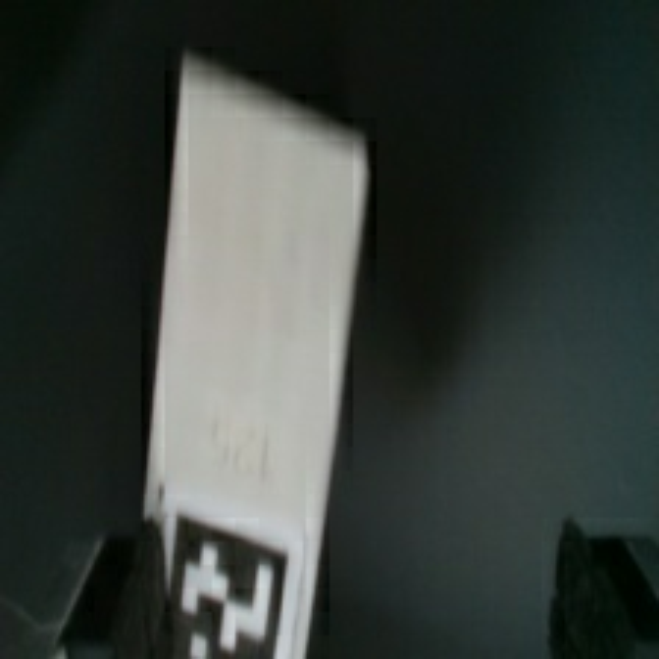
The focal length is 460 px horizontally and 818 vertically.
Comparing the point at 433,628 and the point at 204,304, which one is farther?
the point at 433,628

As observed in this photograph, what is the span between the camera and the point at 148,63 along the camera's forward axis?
10.4 cm

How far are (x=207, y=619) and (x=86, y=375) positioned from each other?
0.143 feet

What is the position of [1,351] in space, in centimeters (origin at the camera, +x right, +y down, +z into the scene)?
(-7.9, 0.4, 11.0)

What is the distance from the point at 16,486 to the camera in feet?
0.374

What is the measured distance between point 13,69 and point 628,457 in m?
0.158

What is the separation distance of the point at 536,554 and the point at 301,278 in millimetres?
77

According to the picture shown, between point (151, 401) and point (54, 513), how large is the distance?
29 millimetres

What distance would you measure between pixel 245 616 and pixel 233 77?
70 millimetres

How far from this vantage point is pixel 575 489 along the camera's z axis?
122mm

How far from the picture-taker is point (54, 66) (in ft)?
0.338

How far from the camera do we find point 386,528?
0.396 feet

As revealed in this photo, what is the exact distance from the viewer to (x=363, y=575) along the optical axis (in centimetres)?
12.2

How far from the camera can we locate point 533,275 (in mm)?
115

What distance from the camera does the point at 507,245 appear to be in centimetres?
11.4

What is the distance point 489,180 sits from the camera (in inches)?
4.40

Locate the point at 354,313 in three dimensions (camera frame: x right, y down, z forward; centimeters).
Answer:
(0.5, -0.2, 11.4)

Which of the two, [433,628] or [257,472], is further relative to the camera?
[433,628]

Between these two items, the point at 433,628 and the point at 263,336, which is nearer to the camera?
the point at 263,336

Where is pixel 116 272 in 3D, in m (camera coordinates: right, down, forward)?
(-0.051, -0.007, 0.109)
